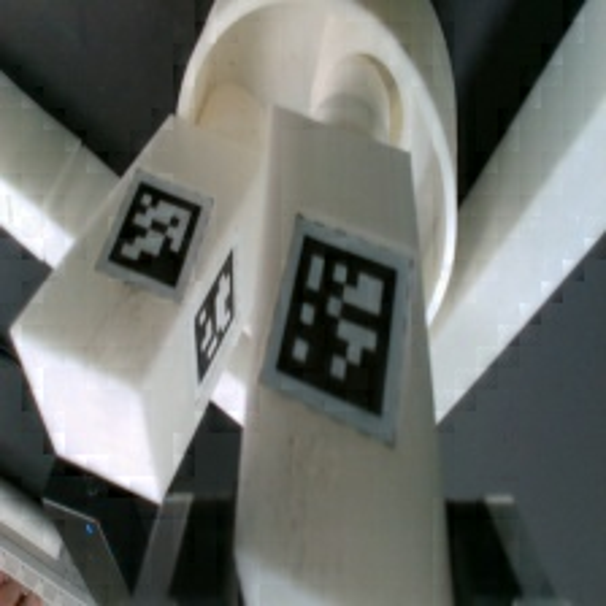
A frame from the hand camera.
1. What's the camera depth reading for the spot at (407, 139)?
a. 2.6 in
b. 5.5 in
b
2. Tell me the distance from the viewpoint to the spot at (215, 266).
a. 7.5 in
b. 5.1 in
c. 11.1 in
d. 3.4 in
b
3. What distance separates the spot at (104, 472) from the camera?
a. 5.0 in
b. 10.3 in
a
